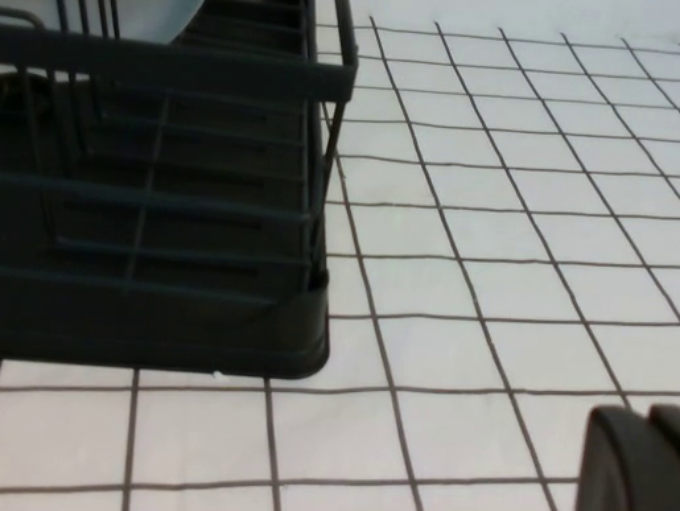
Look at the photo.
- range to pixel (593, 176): 47.8 cm
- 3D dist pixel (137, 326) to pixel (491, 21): 38.1 cm
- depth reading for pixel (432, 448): 31.9 cm
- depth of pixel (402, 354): 35.2 cm
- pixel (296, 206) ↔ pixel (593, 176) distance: 19.1 cm
